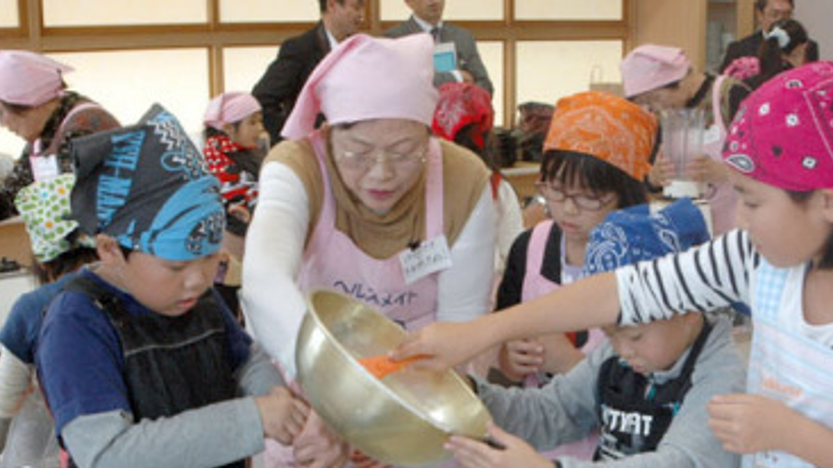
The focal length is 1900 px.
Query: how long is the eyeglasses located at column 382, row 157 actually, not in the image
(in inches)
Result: roughly 5.6 in
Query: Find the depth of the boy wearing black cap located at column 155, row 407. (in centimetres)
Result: roughly 279.8 cm
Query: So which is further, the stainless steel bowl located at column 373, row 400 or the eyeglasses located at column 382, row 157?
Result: the eyeglasses
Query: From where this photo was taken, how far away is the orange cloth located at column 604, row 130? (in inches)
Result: roughly 131.9 in
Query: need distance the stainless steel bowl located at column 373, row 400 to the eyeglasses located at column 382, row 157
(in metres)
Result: roughly 0.713 m
